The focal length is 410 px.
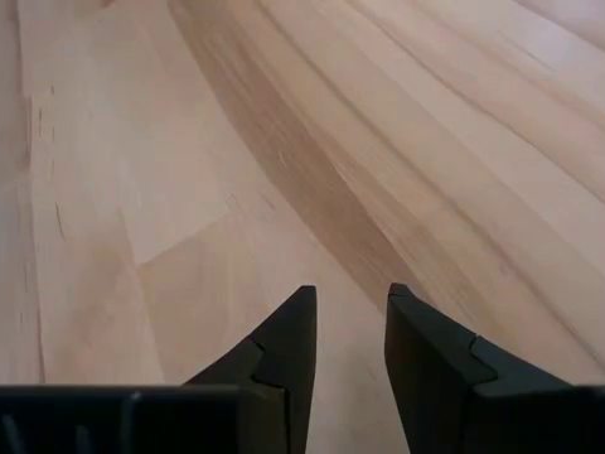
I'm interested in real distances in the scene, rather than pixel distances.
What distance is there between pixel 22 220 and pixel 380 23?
0.211m

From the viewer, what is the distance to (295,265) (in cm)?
15.2

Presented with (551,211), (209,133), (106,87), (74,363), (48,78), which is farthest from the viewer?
(48,78)

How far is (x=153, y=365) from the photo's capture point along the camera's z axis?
0.148m

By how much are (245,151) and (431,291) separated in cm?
10.6

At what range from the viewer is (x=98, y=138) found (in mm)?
230

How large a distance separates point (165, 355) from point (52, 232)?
3.90 inches

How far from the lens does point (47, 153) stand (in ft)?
0.780

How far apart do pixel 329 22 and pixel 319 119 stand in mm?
74

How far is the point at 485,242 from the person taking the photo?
135 mm

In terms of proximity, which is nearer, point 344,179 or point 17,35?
point 344,179

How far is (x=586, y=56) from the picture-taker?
6.39 inches

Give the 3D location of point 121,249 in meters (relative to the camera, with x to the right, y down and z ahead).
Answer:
(-0.080, 0.010, 0.182)

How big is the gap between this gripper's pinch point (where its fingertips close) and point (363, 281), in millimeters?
33

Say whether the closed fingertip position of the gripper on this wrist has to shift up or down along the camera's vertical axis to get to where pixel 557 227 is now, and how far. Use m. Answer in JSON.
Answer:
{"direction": "up", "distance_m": 0.019}

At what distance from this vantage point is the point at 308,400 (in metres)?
0.085

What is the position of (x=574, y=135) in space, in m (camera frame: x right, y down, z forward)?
(0.099, -0.033, 0.146)

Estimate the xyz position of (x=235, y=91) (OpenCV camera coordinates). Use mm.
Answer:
(-35, -71, 217)

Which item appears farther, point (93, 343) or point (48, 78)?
point (48, 78)

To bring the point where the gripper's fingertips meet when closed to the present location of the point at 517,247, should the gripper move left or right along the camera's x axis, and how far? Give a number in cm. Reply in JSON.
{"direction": "right", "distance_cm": 5.7}

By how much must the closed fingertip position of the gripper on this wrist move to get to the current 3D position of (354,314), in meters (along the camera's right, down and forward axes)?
(0.004, 0.010, 0.027)

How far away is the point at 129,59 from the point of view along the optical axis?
0.873ft

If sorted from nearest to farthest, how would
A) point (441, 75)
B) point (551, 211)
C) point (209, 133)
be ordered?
point (551, 211) → point (441, 75) → point (209, 133)

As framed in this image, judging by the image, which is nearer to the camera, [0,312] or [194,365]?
[194,365]

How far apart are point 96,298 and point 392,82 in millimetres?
160

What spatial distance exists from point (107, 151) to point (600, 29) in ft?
0.787

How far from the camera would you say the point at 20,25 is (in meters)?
0.349
